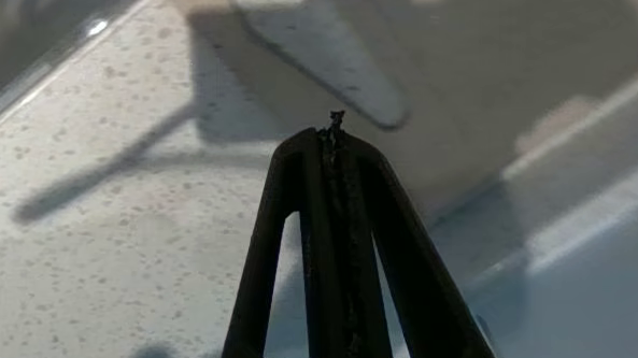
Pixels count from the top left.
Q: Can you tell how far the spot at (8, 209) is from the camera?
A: Somewhere near 29 cm.
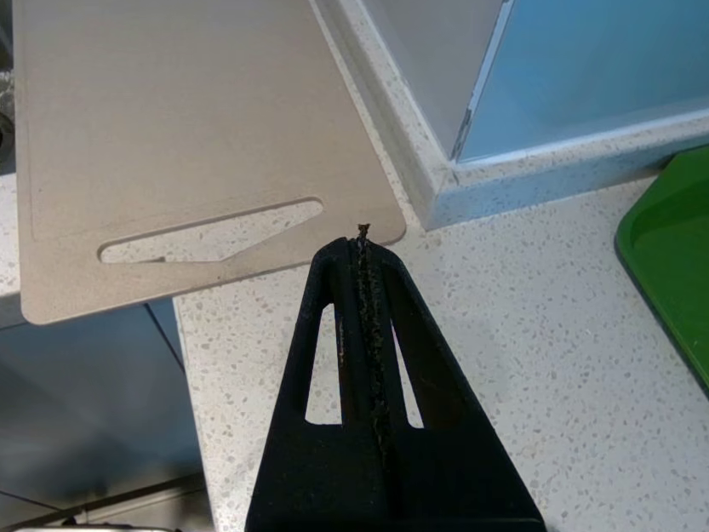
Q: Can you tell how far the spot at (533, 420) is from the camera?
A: Somewhere near 30 cm.
